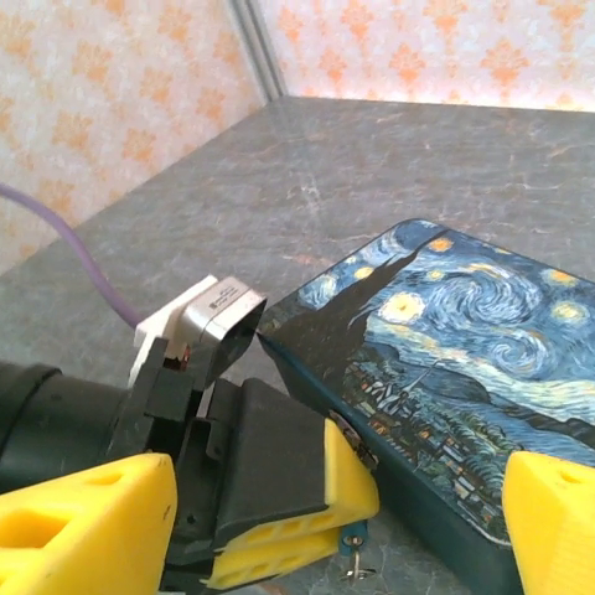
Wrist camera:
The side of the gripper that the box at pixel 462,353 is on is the right.
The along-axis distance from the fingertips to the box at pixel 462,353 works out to 11.5 cm.
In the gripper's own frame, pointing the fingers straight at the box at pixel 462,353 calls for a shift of 5.6 cm to the right and 4.7 cm down.
